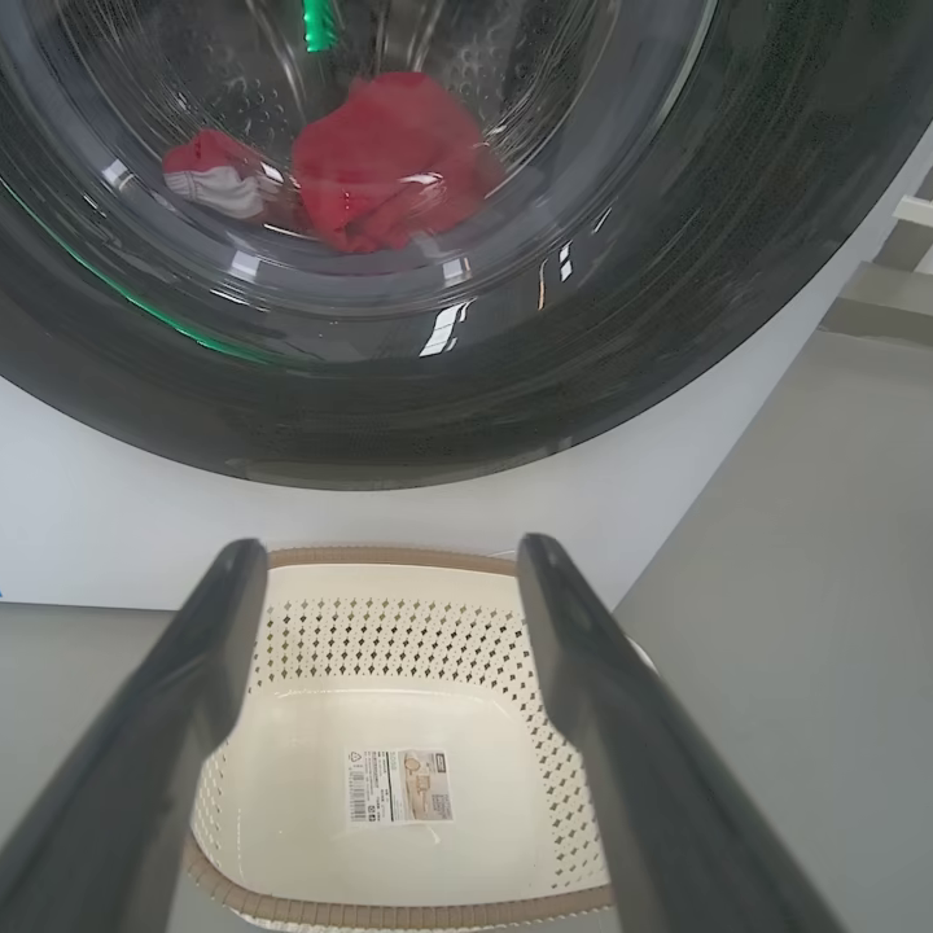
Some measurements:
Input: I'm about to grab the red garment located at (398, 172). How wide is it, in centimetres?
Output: 11.0
